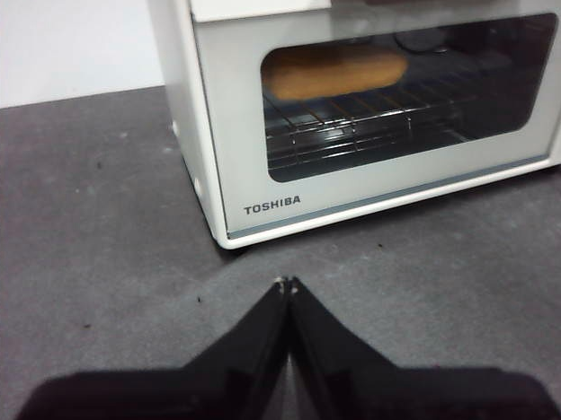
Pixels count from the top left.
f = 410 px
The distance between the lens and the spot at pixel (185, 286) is 29.8 cm.
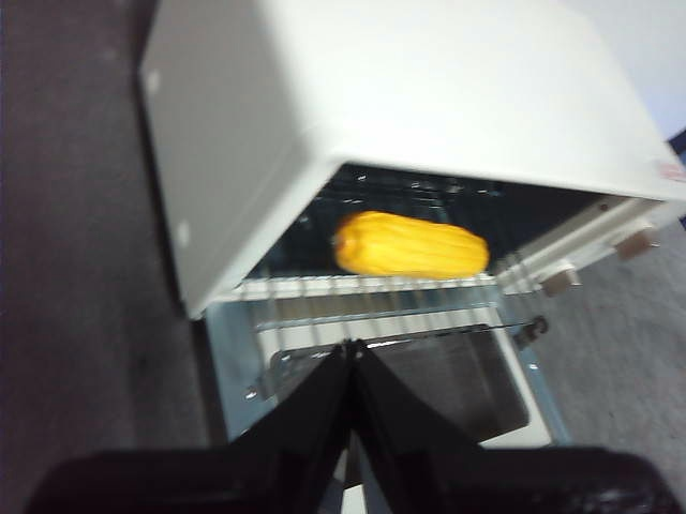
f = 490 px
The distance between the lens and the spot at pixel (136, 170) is 36.4 cm.
